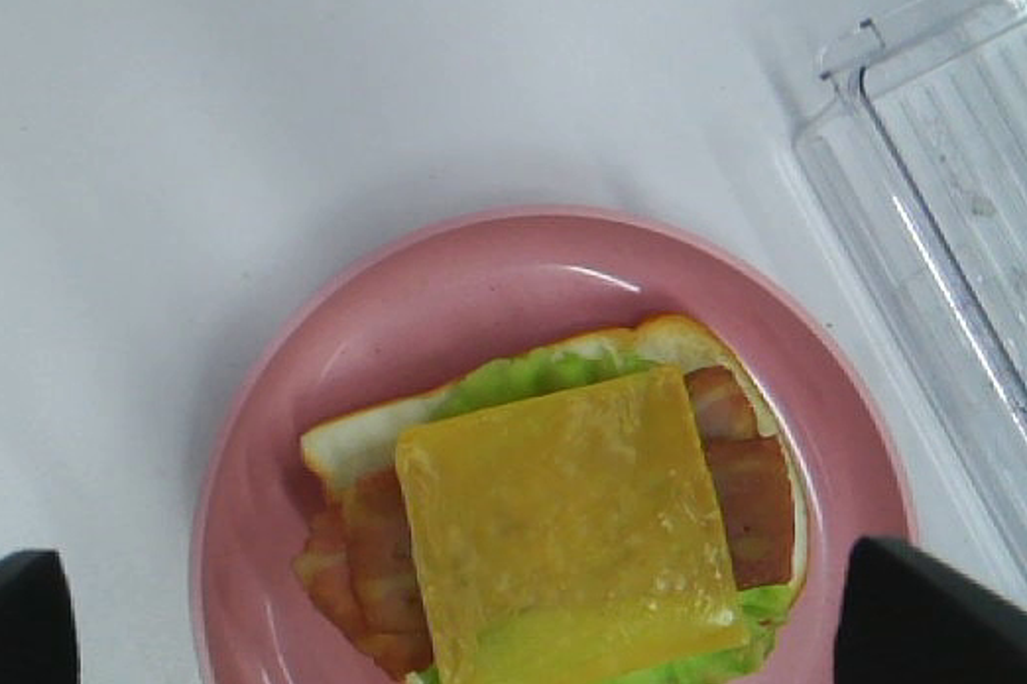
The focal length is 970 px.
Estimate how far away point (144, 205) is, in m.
0.297
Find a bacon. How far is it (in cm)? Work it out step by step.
Location: (746, 468)
Endpoints: (740, 440), (774, 582)
Size in the image = sqrt((774 - 740)^2 + (582 - 440)^2) = 146 px
True size: about 4.1 cm
Distance from the camera = focal length * true size / size in the image = 970 * 4.1 / 146 = 27.2 cm
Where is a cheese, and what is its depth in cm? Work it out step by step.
Location: (571, 559)
Endpoints: (422, 582), (716, 509)
Size in the image = sqrt((716 - 422)^2 + (582 - 509)^2) = 303 px
True size: about 8.4 cm
Distance from the camera = focal length * true size / size in the image = 970 * 8.4 / 303 = 26.9 cm
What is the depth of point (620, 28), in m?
0.323
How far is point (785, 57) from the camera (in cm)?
32.9
